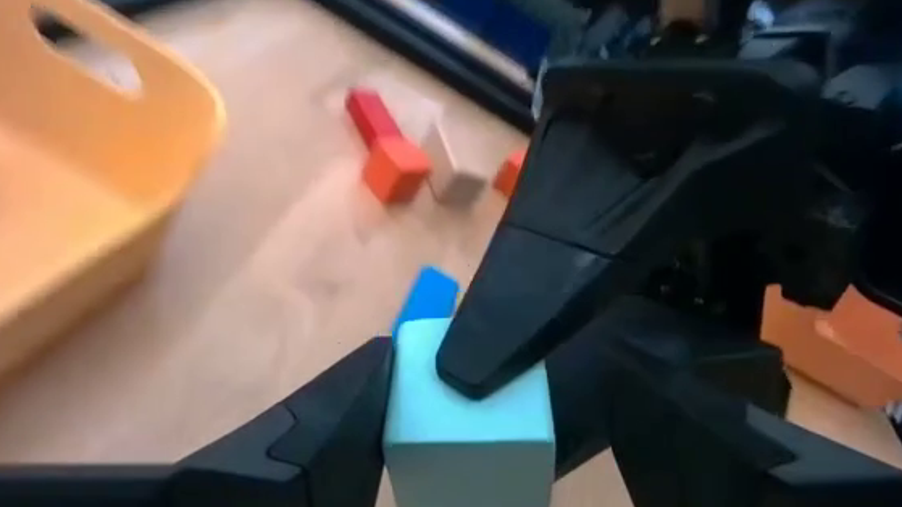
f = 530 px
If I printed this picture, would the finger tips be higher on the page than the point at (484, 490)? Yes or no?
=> Yes.
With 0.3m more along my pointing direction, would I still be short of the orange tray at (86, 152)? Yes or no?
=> No.
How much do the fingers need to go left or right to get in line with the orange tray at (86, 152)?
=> Left 17.0cm.
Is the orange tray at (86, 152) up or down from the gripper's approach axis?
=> Up.
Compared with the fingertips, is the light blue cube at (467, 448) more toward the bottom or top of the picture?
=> Bottom.
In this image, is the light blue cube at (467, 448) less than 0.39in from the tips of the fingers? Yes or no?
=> No.
